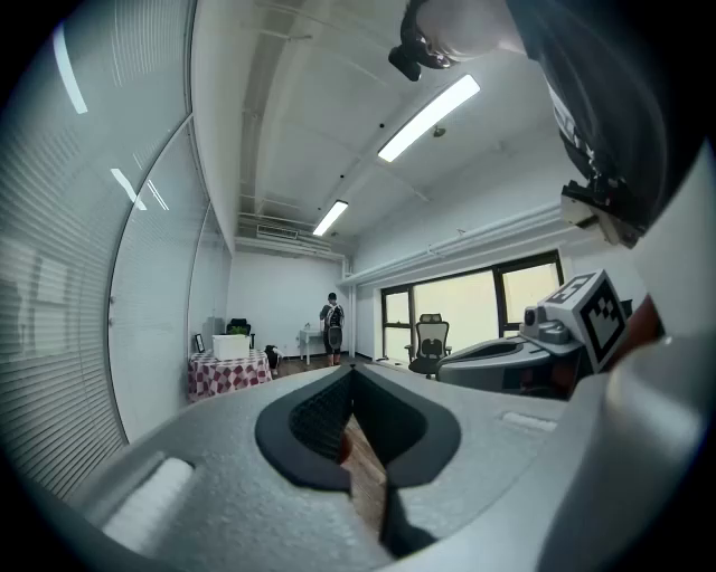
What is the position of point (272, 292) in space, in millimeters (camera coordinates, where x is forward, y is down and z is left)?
(3967, 217, 2018)

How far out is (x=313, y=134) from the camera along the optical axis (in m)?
1.885

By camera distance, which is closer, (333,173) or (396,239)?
(333,173)

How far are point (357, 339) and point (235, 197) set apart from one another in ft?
14.357

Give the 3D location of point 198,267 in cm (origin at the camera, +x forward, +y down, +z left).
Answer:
(151.4, -18.0, 175.2)

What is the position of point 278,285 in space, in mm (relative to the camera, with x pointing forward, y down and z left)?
(4069, 51, 1912)

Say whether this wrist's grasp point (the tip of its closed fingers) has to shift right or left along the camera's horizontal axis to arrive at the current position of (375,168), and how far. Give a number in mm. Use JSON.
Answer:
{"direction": "right", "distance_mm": 314}

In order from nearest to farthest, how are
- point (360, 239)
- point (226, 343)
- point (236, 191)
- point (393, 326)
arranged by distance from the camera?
1. point (226, 343)
2. point (236, 191)
3. point (393, 326)
4. point (360, 239)

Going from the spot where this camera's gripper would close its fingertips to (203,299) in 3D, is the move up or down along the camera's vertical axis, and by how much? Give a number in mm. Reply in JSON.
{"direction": "down", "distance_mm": 158}

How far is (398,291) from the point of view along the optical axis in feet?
12.643

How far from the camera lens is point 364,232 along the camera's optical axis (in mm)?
4506

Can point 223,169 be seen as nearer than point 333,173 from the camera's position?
Yes

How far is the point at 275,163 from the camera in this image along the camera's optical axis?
7.567 feet

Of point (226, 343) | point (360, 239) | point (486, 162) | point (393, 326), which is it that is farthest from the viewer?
point (360, 239)

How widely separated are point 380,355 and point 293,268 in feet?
10.451

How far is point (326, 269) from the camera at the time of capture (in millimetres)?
4851

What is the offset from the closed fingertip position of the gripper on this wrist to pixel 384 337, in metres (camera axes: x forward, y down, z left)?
(4.000, 1.325, -0.761)

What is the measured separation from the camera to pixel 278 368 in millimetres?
3236

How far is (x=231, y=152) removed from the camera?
163.8 centimetres

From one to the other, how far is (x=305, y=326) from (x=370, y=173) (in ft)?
11.855

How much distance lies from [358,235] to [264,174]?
2833mm

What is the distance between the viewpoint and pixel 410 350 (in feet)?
7.929

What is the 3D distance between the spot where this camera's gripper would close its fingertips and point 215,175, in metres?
2.434

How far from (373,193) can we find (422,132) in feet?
5.808

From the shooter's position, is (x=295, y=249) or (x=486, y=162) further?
(x=295, y=249)

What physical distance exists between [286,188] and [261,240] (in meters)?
1.373

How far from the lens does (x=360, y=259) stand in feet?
14.972
